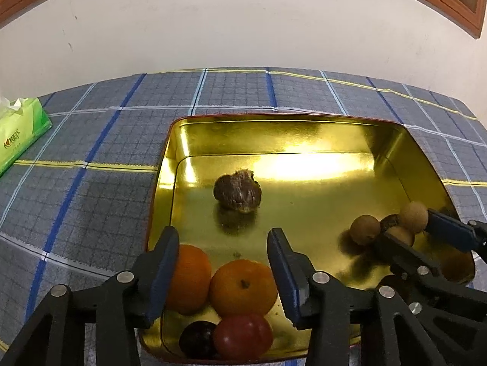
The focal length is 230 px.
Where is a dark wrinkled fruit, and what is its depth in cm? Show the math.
Location: (238, 191)
Endpoints: (217, 200), (259, 186)
Span in the image = √((259 − 217)² + (200 − 186)²) = 44 px
Real span ≈ 3.4 cm
Depth = focal length × real span / span in the image = 230 × 3.4 / 44 = 17.8 cm
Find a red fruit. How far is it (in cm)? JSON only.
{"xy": [242, 338], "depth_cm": 8.8}
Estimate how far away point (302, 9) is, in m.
0.384
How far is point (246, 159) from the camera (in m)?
0.225
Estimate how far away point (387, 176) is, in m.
0.207
